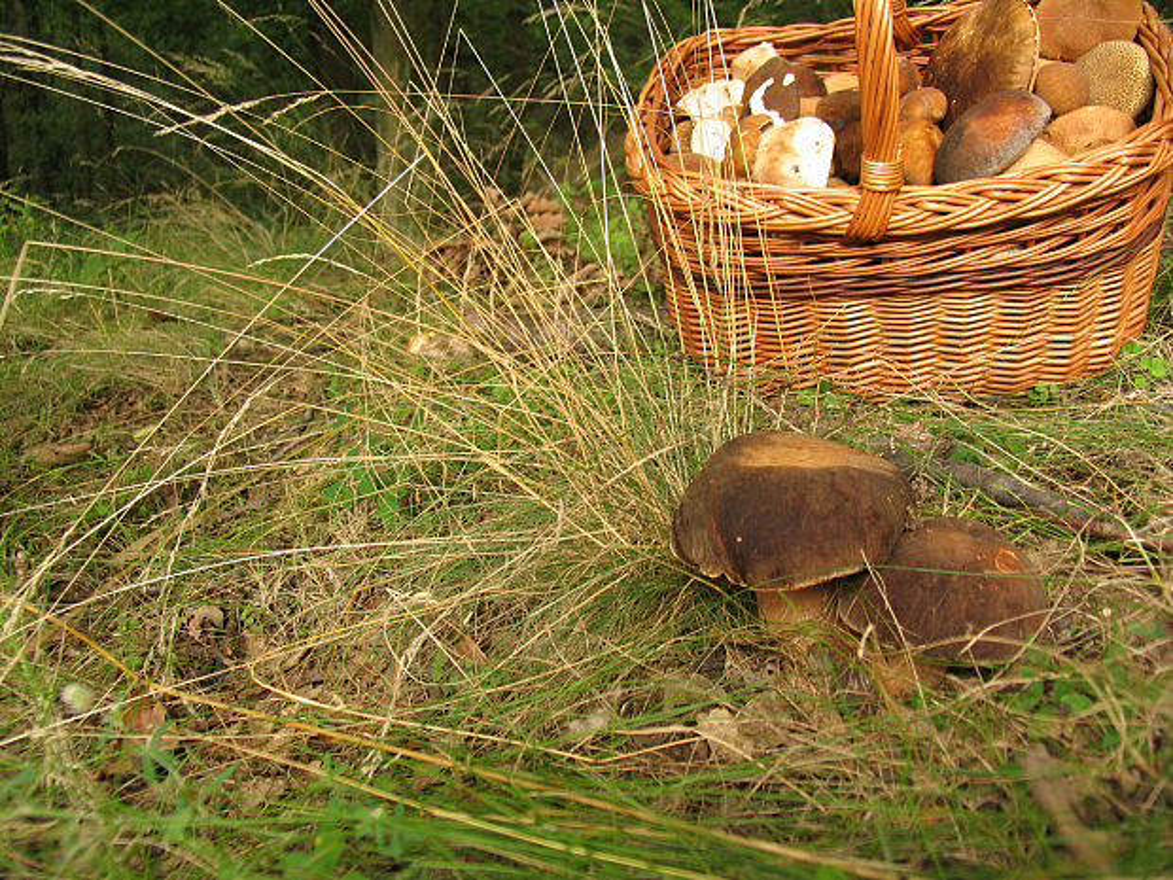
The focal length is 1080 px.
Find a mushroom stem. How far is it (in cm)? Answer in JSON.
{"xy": [795, 604], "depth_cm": 58.1}
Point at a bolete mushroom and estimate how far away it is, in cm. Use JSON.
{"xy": [789, 519], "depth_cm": 52.9}
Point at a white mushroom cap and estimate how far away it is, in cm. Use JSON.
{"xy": [795, 154], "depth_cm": 78.3}
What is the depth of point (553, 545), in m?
0.663
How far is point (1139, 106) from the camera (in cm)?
79.1
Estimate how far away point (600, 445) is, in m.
0.670
